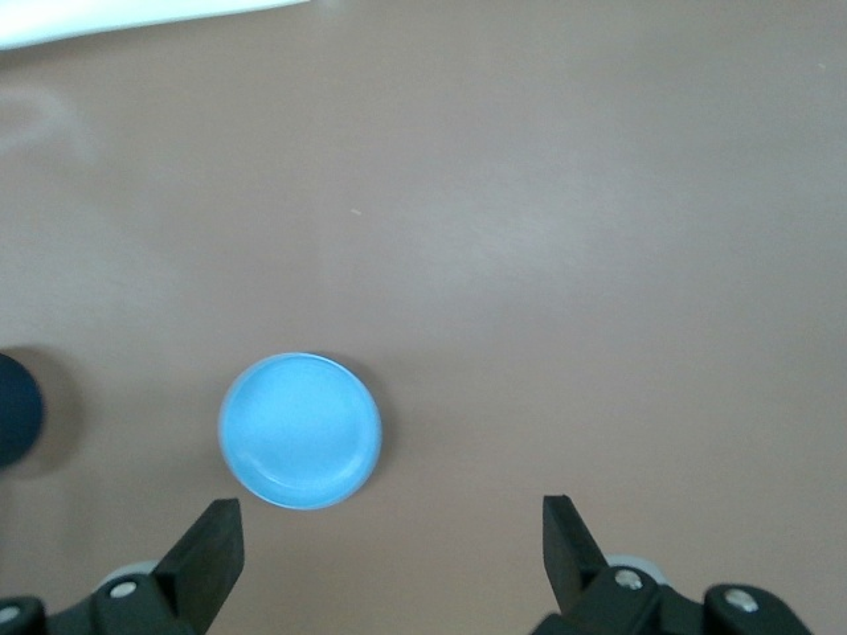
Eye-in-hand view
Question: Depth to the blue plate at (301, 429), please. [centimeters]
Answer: 65.6 centimeters.

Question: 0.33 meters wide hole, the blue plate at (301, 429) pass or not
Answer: Yes.

